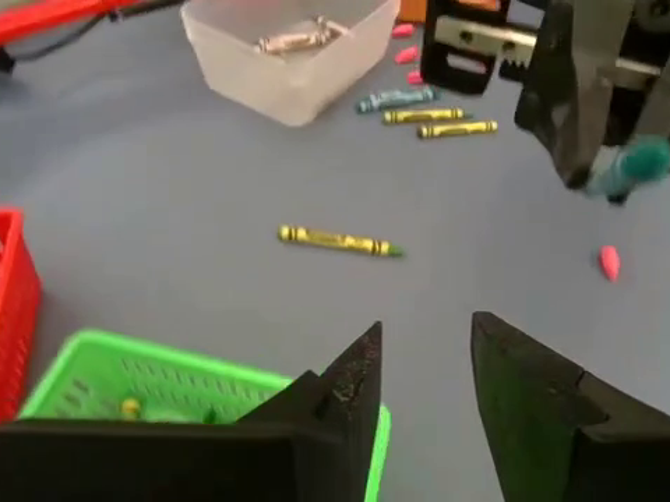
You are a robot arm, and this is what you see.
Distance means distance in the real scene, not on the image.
straight-line distance the point at column 405, row 345 to the point at column 224, row 201 - 17.2 centimeters.
viewer distance to the point at column 224, row 201 - 34.7 centimeters.
the point at column 36, row 214 distance from viewpoint - 32.9 centimeters.
depth to the point at column 131, row 133 - 38.4 centimeters.
